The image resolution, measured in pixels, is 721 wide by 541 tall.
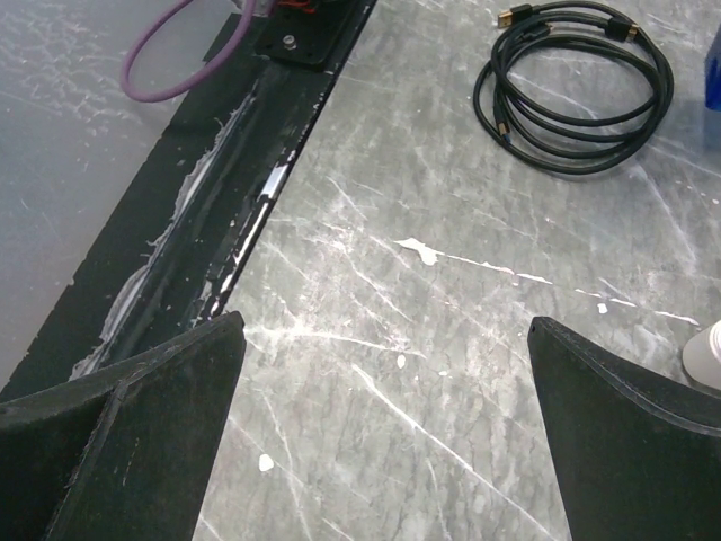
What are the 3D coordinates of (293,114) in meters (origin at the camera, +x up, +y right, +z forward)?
(0.134, -0.057, 0.426)

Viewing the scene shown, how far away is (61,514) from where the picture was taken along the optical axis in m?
0.076

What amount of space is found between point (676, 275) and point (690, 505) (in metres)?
0.318

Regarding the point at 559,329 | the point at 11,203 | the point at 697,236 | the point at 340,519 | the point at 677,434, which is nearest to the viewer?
the point at 677,434

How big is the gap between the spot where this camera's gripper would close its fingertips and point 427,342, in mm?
187

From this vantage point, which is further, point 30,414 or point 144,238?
point 144,238

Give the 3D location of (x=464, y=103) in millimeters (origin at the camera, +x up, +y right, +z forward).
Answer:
(143, 89, 410)

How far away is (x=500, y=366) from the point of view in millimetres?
316

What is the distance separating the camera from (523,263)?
34.3 cm

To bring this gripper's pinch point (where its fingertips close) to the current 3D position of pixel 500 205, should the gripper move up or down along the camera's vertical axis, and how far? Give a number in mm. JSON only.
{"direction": "up", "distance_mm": 67}

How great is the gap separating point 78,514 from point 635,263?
351 millimetres

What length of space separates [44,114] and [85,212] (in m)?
0.124

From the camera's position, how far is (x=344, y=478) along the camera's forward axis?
0.991ft

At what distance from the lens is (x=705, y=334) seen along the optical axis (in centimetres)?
26.9

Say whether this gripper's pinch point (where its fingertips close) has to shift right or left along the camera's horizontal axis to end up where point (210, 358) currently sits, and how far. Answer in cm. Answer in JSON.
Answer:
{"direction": "left", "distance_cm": 4.5}

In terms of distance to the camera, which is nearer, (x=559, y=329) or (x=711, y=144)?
(x=559, y=329)

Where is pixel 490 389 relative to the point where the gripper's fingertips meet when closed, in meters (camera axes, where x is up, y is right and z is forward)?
(-0.059, 0.077, 0.162)

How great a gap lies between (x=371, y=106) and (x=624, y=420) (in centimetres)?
38.1

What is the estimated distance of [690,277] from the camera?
0.322 m

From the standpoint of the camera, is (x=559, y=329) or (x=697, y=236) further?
(x=697, y=236)

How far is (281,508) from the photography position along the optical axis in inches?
11.83

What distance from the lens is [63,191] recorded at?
0.419m

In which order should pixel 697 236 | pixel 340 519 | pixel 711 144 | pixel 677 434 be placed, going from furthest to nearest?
pixel 711 144 > pixel 697 236 > pixel 340 519 > pixel 677 434

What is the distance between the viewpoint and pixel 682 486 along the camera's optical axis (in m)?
0.064

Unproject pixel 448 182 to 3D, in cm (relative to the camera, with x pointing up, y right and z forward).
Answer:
(7.0, 7.0, 38.0)

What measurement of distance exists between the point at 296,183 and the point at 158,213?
0.110 metres

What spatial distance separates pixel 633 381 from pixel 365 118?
0.364 m
